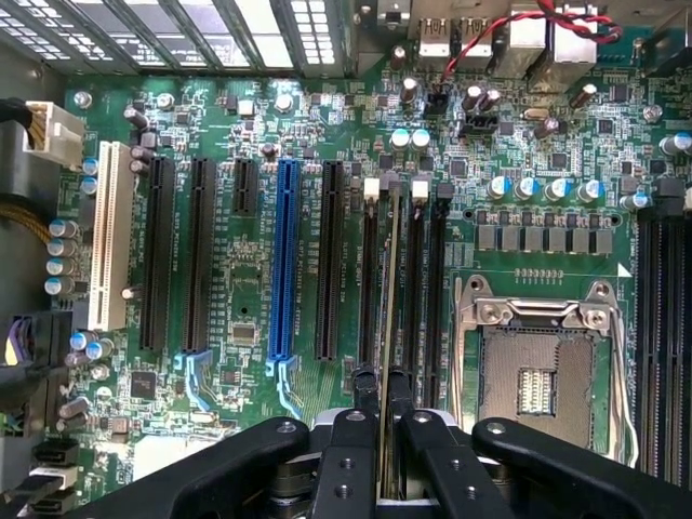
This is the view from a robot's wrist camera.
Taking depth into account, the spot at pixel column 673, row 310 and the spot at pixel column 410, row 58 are 0.163 meters apart.
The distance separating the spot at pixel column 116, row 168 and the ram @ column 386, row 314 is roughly 0.138 meters.
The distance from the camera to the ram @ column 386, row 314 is 0.189 meters.
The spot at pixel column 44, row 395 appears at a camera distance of 0.188 meters.
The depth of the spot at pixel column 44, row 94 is 0.203 meters.
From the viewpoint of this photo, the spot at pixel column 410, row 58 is 0.198 meters away.
